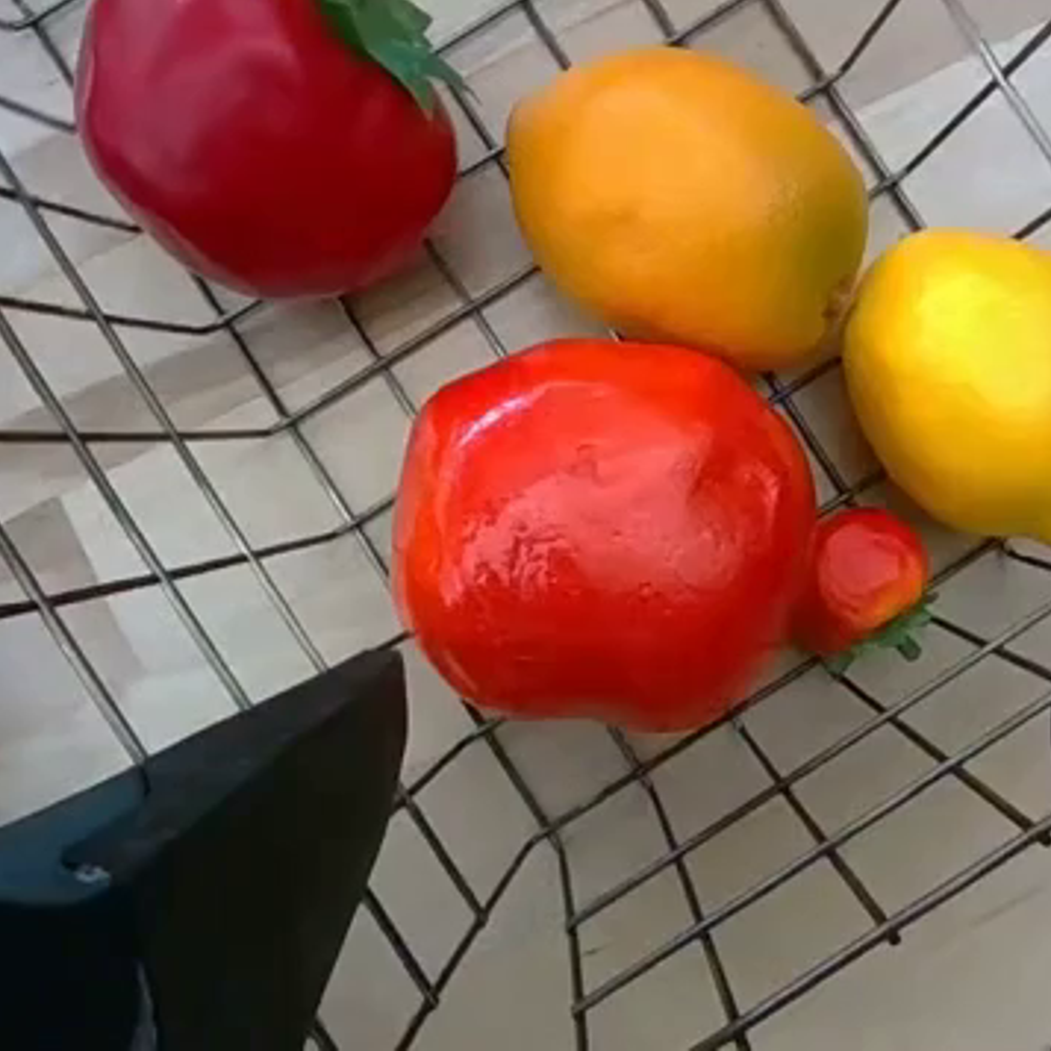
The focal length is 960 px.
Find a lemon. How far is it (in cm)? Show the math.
Location: (987, 384)
Edges: (959, 532), (1017, 243)
Size in pixels = √((1017 - 959)² + (532 - 243)²) = 295 px
Physical size ≈ 5.8 cm
Depth = focal length × physical size / size in pixels = 960 × 5.8 / 295 = 18.9 cm
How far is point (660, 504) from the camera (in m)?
0.165
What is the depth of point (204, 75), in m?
0.162
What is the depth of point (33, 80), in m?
0.225
